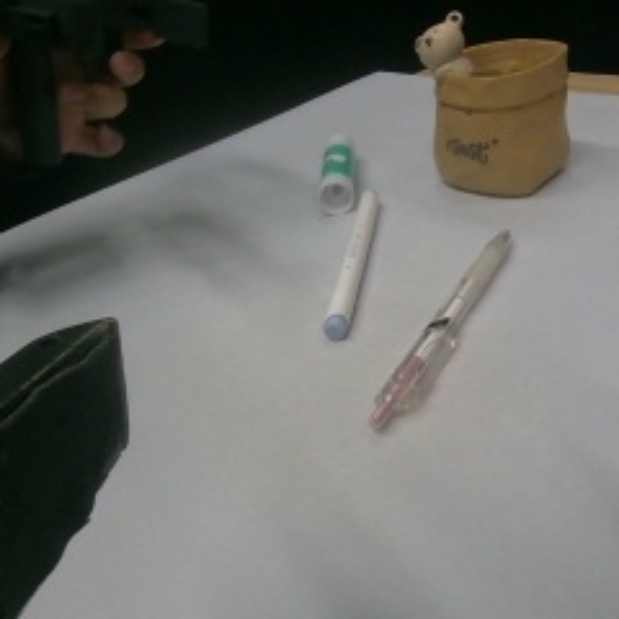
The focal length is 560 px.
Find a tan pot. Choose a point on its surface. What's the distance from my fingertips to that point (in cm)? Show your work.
Where the fingertips would meet: at (384, 341), depth ~ 11.2 cm
Tan pot: at (501, 127), depth ~ 32.5 cm
Ahead = object depth - fingertip depth = 32.5 - 11.2 = 21.3 cm
Right of the fingertips ~ 8.5 cm
Down from the fingertips ~ -11.2 cm
Straight-line distance = sqrt(ahead**2 + right**2 + down**2) = sqrt(21.3**2 + 8.5**2 + (-11.2)**2) = 25.5 cm
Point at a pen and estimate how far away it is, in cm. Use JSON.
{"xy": [411, 380], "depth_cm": 23.3}
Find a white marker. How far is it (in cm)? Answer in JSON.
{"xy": [339, 315], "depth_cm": 27.5}
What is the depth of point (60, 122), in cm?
35.3
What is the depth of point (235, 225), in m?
0.412
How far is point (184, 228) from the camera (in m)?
0.432
